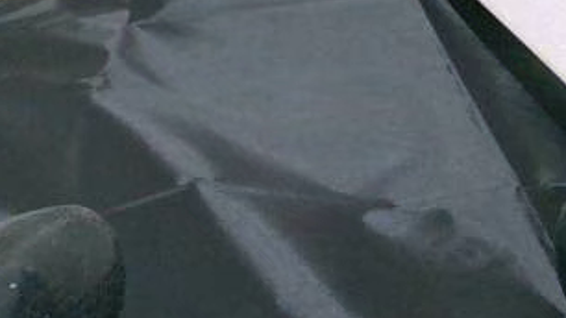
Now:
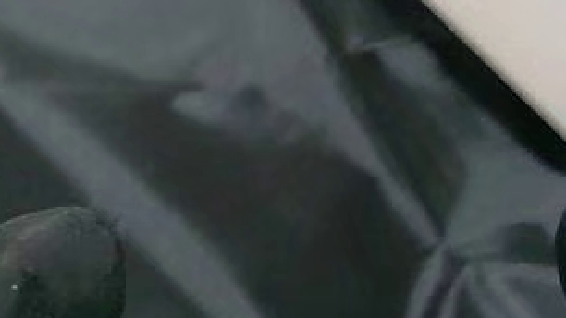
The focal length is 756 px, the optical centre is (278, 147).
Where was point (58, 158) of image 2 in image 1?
[253, 255]
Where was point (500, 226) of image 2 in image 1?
out of view
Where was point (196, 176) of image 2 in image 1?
[380, 288]
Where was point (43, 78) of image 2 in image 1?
[247, 182]
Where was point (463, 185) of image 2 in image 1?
out of view
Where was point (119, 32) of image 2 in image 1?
[319, 148]
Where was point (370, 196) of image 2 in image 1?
out of view
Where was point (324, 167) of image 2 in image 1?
[508, 295]
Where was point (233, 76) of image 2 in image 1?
[424, 198]
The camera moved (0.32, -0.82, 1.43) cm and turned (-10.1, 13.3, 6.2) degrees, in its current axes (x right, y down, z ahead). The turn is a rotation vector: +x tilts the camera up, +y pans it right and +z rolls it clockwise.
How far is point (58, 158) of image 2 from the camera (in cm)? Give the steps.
Same point in image 1: (253, 255)
Lens distortion: small
Without the rotation = (253, 255) rotated by (10.1, -13.3, -6.2) degrees = (79, 134)
Shift in y = 134 - 158 = -24 px
Pixels from centre = 134 - 147 = -13 px
Depth = (focal length * move down - pixels from centre * move ahead) / shift = (756 * (-0.82) - (-13) * 1.43) / (-24) = (-619.92 - (-18.59)) / (-24) = -601.33 / (-24) = 25.1 cm
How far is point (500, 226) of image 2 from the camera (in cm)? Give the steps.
Same point in image 1: out of view, so can't triangulate
Depth by eye ≈ 23.0 cm
